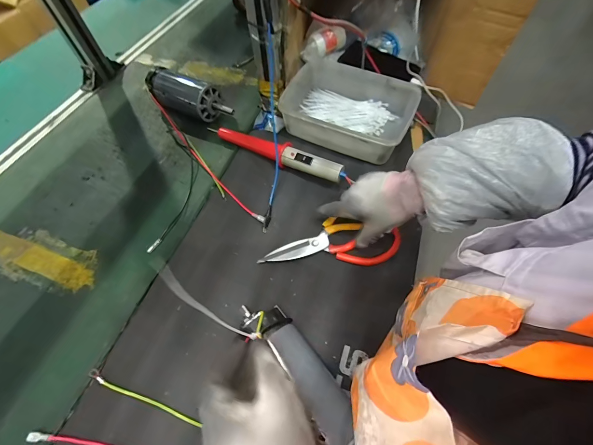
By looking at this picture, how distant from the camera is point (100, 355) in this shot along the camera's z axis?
1.126 feet

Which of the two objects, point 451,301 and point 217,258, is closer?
point 451,301

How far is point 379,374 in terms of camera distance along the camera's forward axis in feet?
0.66

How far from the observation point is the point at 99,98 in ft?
2.04

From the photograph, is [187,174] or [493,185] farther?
[187,174]

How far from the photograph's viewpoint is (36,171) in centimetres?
52.2

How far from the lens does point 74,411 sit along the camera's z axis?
31.8 cm

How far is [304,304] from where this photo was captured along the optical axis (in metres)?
0.38

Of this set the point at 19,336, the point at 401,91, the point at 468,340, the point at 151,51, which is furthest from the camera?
the point at 151,51

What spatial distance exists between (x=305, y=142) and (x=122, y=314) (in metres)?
0.40

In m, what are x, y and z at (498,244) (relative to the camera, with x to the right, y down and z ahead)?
(0.207, 0.023, 0.286)

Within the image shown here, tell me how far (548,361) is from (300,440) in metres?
0.17

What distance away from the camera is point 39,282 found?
40.9 cm

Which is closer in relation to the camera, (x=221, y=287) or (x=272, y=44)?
(x=221, y=287)

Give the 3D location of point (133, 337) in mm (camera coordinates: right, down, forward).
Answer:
(-207, 146, 356)

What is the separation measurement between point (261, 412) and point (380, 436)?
0.09m

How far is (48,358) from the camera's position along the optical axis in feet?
1.17

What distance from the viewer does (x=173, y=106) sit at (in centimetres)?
56.3

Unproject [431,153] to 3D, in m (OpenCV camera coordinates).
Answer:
(0.149, -0.076, 0.308)

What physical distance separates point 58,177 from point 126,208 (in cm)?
16.9

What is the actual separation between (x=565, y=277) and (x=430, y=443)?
135 millimetres

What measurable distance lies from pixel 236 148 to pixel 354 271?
305mm

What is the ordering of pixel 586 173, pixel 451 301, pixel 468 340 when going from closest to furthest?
pixel 468 340 < pixel 451 301 < pixel 586 173
